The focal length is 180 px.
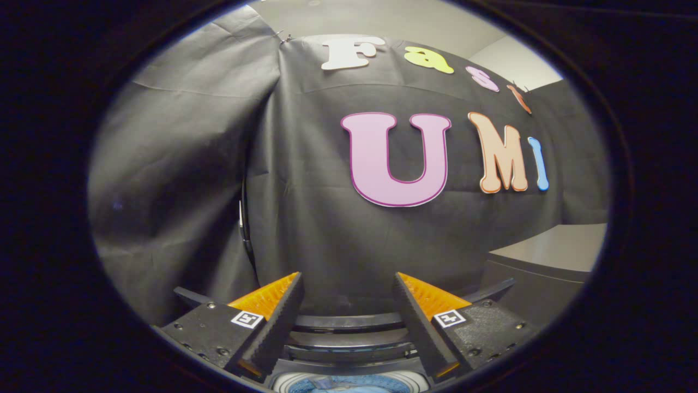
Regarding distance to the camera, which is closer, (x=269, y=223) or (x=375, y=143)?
(x=269, y=223)

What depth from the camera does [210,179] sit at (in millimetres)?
281

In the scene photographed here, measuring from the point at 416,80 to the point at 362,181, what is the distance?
45.1 cm

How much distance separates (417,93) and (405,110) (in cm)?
10.1

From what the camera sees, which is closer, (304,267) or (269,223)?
(269,223)

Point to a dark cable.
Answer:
(246, 230)

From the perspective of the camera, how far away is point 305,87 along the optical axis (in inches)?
17.82

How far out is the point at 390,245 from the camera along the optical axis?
47.0 cm

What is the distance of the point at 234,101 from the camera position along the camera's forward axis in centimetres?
28.6

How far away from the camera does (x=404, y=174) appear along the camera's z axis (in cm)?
45.9

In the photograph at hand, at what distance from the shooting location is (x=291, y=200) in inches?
17.88

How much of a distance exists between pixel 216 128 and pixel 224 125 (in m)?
0.023

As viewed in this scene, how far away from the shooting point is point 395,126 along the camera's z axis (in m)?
0.444

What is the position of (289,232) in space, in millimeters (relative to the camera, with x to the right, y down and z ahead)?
(-170, 87, 440)

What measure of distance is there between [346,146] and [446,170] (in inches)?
11.38

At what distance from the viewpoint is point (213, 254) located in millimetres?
282

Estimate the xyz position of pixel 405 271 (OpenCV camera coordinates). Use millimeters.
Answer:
(151, 225, 469)

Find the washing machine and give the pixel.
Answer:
(349, 322)
